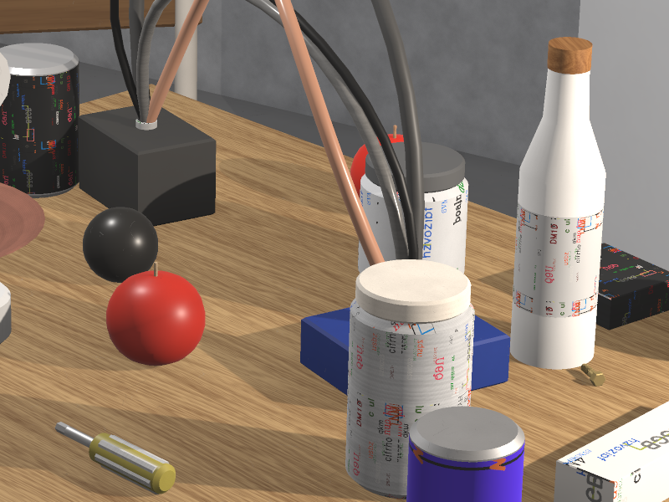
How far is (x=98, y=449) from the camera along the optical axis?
1.773m

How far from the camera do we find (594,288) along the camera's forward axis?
1935 millimetres

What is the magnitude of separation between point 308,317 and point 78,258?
0.856ft

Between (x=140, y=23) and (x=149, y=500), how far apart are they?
1.799ft

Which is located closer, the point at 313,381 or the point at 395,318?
the point at 395,318

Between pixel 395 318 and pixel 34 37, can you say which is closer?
pixel 395 318

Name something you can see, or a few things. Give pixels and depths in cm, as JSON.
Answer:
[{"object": "jar", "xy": [403, 363], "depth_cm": 171.0}, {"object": "screwdriver", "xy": [125, 459], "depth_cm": 175.7}]

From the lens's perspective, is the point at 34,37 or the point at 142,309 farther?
the point at 34,37

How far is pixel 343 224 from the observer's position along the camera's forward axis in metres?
2.186

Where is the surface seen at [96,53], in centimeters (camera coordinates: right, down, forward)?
(-45.7, -38.0, 529.0)

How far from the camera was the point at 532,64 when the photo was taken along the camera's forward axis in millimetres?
4771

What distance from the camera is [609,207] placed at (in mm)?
3424

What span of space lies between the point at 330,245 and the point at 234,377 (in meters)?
0.257

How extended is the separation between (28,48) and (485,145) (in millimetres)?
2698

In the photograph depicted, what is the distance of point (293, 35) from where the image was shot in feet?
6.202

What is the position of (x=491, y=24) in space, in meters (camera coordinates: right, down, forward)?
(0.273, -0.394, 4.790)

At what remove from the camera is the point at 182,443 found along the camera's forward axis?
1818 millimetres

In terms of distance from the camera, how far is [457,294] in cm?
171.1
